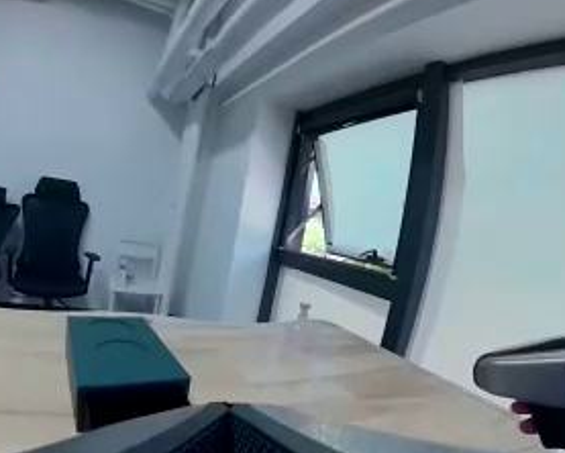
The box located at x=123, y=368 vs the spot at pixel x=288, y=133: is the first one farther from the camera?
No.
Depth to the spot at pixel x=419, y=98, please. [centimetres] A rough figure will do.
121 cm from the camera.
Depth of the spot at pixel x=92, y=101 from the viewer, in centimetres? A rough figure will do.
I'd estimate 214 cm.
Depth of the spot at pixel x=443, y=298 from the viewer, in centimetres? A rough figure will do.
Around 109 cm.
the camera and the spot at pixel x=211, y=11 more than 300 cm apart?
No.
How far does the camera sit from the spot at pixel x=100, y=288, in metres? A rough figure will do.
Roughly 2.25 m from the viewpoint.
